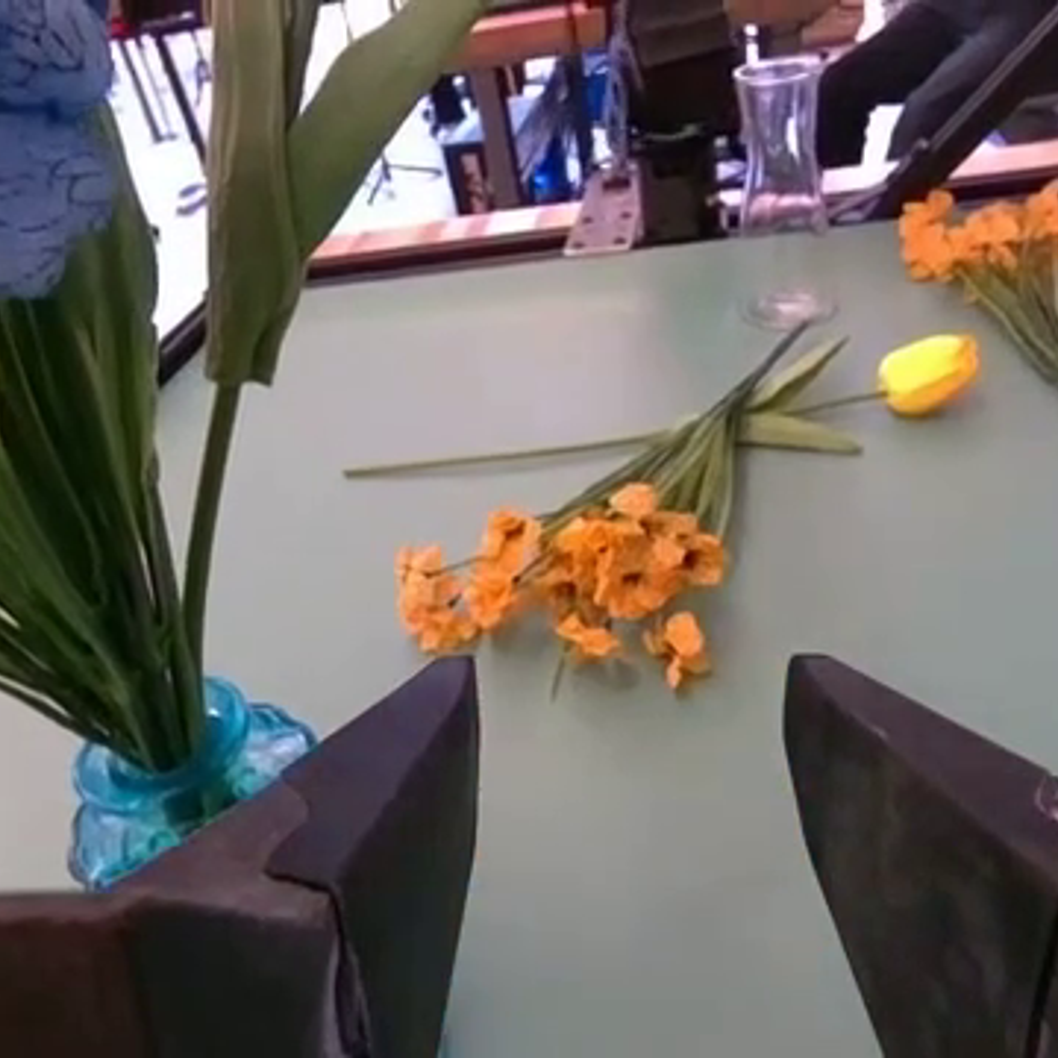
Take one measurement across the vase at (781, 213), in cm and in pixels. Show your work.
True span ≈ 14.6 cm
Opposite edges: (774, 61), (787, 328)
Span in the image = √((787 - 774)² + (328 - 61)²) = 267 px
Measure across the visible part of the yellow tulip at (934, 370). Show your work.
True span ≈ 4.9 cm
Opposite edges: (883, 396), (978, 349)
Span in the image = √((978 - 883)² + (396 - 349)²) = 106 px
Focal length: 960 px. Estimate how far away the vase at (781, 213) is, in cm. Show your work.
Distance from the camera = focal length × true span / span in the image = 960 × 14.6 / 267 = 52.5 cm
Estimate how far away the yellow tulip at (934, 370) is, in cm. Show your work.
Distance from the camera = focal length × true span / span in the image = 960 × 4.9 / 106 = 44.4 cm
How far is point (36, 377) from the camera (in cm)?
13.5
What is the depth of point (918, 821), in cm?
7.5
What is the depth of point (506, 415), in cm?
54.0
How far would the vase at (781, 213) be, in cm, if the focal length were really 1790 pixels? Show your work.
Distance from the camera = focal length × true span / span in the image = 1790 × 14.6 / 267 = 97.9 cm
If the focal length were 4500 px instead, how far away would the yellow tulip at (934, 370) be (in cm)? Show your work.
Distance from the camera = focal length × true span / span in the image = 4500 × 4.9 / 106 = 208.0 cm
